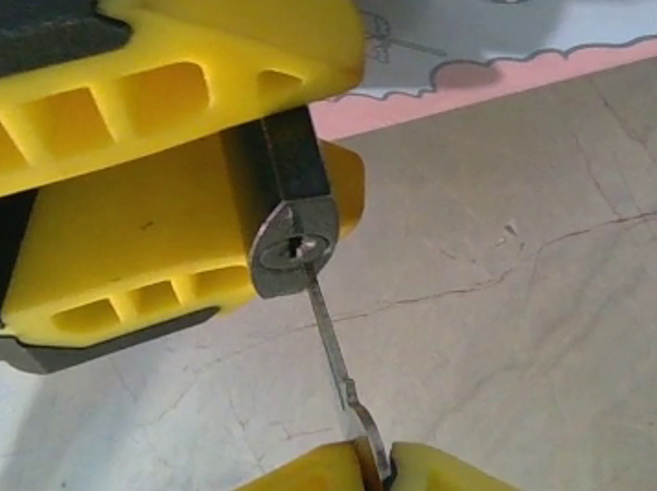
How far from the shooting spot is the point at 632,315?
0.377 ft

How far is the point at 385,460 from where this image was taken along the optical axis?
0.283ft

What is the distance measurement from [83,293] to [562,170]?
89 millimetres

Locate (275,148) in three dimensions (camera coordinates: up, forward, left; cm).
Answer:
(1.2, 9.1, 0.7)

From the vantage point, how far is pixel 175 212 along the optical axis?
0.355ft

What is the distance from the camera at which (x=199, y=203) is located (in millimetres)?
108

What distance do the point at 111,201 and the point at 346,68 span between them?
0.147 feet

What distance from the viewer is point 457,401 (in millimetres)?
140

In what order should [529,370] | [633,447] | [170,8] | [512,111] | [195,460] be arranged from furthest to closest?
[195,460] → [512,111] → [529,370] → [633,447] → [170,8]

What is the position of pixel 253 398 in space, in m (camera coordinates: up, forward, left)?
(-0.042, 0.203, 0.021)

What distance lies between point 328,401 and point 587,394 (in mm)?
72

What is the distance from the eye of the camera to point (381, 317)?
6.62 inches

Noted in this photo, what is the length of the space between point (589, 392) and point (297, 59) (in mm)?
73

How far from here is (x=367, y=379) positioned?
165 millimetres

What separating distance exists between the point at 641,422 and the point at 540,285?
0.106 feet

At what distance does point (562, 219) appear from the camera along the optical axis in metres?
0.13

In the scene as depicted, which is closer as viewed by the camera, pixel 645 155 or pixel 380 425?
pixel 645 155

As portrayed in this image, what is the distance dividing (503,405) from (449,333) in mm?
22

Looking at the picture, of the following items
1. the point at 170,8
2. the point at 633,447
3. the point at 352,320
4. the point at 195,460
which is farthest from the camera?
the point at 195,460

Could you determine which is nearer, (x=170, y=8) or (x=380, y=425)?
(x=170, y=8)

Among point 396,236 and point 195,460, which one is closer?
point 396,236

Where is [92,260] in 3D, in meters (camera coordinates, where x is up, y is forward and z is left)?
(-0.002, 0.108, 0.034)

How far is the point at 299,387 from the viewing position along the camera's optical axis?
18.6cm
